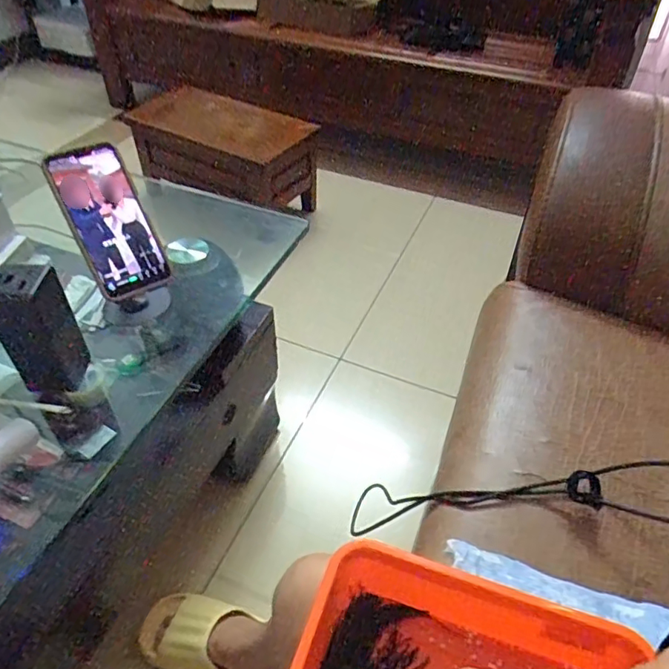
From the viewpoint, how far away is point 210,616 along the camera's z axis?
80.1 centimetres

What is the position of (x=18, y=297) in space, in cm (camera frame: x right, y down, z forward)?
(-29.1, -3.4, 49.7)

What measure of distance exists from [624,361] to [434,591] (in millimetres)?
468

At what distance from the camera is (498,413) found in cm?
63.8

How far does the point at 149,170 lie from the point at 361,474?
123.2cm

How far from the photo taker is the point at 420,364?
1.274 meters

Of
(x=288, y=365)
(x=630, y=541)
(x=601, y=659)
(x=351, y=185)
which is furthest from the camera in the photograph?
(x=351, y=185)

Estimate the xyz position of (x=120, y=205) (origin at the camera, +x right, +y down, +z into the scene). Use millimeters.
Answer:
(-241, -146, 607)

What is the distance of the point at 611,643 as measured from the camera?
1.119ft

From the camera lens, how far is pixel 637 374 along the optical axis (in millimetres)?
681

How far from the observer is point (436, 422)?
4.547 ft

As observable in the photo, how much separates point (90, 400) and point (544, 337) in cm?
62.5

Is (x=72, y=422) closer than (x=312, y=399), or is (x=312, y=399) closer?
(x=72, y=422)

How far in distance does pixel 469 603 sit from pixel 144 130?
5.738ft

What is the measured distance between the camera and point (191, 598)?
836 mm

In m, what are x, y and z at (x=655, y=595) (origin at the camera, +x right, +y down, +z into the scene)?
(0.302, 0.246, 0.507)

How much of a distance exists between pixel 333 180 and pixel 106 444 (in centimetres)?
119.6

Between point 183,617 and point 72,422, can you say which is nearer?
point 72,422

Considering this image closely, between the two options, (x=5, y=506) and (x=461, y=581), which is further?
(x=5, y=506)

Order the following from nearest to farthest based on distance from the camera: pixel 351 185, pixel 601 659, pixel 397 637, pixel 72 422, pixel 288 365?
pixel 601 659 → pixel 397 637 → pixel 72 422 → pixel 288 365 → pixel 351 185

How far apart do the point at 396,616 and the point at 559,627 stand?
0.113 metres

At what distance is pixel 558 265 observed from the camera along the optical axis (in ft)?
2.809

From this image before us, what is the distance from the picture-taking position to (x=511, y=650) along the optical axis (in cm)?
38.5
